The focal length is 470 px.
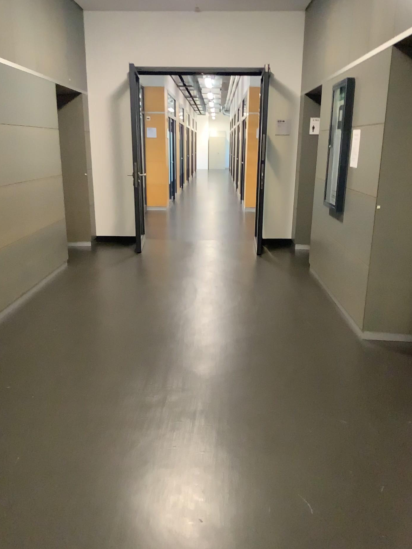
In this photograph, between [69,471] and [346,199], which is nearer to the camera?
[69,471]

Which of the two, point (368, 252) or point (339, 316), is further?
point (339, 316)

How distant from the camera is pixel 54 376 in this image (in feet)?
9.86

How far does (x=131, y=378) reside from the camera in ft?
9.82

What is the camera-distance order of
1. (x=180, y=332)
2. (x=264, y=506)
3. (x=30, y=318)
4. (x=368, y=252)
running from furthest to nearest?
(x=30, y=318) > (x=180, y=332) > (x=368, y=252) > (x=264, y=506)

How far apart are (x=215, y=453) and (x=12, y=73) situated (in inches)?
142

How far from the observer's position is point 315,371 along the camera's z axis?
310 centimetres

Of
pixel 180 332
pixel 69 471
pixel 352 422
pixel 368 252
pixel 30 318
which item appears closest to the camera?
pixel 69 471

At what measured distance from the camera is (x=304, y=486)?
6.77 feet

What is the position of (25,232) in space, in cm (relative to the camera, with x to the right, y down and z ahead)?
(-169, -39, 442)

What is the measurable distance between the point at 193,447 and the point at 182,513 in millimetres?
440

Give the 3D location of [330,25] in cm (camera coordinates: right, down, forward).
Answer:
(122, -245, 462)

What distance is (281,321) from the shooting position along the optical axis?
4.00 metres

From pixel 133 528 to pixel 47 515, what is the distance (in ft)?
1.20

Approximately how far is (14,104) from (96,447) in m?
3.16

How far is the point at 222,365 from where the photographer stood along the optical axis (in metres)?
3.19

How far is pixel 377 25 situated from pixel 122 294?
10.2 ft

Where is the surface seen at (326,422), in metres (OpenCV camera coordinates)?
(0.65, 0.80, 2.54)

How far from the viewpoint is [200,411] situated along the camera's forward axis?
2634mm

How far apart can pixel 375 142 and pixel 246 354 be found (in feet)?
5.82

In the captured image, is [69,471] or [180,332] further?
[180,332]

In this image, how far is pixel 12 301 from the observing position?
421 centimetres

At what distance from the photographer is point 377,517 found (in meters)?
1.90
